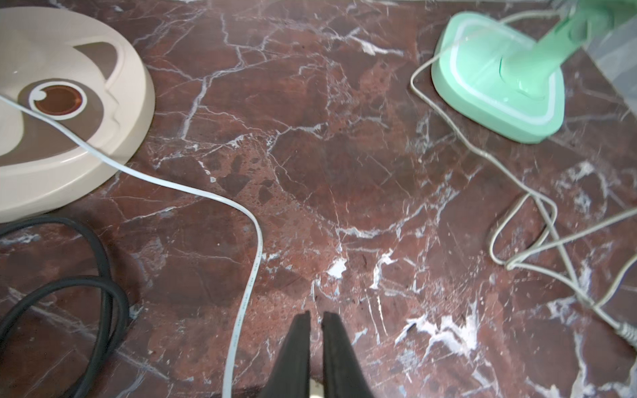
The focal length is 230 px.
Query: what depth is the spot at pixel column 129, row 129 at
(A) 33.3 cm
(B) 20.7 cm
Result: (B) 20.7 cm
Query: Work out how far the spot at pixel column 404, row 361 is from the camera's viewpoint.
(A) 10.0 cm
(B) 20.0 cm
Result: (B) 20.0 cm
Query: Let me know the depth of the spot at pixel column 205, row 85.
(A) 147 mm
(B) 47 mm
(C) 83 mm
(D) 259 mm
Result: (D) 259 mm
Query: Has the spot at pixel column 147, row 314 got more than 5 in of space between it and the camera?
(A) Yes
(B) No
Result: (A) Yes
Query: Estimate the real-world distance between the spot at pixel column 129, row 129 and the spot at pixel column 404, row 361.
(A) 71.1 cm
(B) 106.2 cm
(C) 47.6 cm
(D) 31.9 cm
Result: (D) 31.9 cm
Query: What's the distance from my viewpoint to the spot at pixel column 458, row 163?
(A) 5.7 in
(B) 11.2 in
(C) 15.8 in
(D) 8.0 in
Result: (B) 11.2 in
